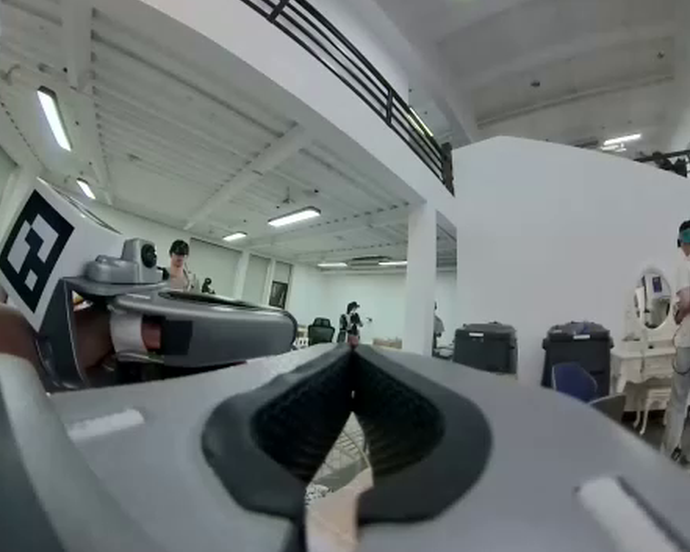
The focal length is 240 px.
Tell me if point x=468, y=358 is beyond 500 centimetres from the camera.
No
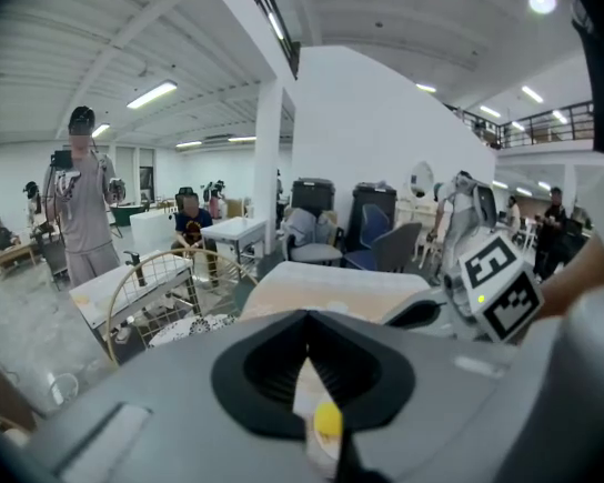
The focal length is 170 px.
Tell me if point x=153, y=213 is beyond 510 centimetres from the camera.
No
